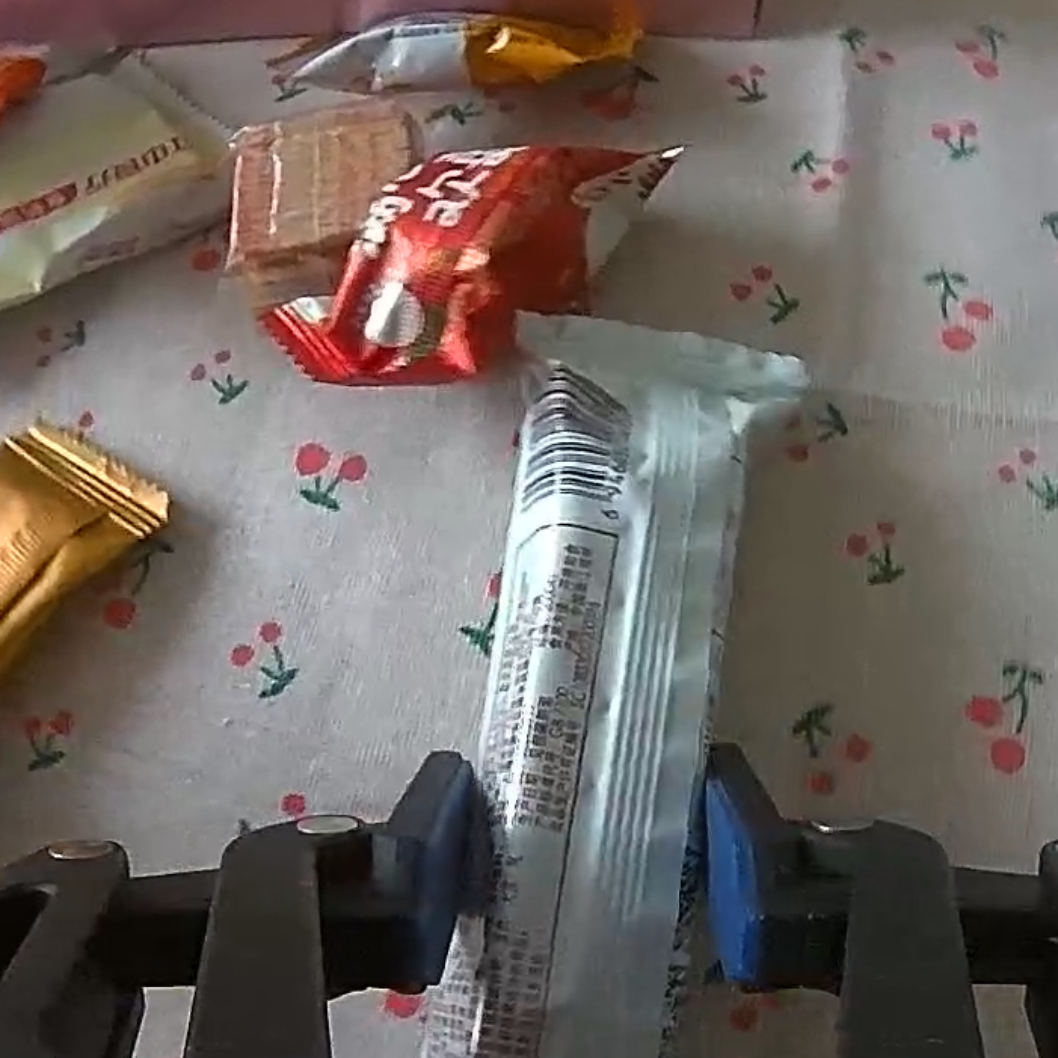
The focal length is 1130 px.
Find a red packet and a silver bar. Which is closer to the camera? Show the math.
Red packet: pixel (465, 272), depth ≈ 17.6 cm
Silver bar: pixel (616, 627), depth ≈ 13.6 cm
Compare the depths: 13.6 < 17.6
Closer to the camera: silver bar
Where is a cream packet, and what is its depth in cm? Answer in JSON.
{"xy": [58, 212], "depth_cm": 20.3}
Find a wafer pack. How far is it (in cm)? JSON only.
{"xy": [314, 181], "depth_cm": 20.4}
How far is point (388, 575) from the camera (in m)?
0.189
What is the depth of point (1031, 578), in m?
0.180
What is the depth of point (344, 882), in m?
0.094
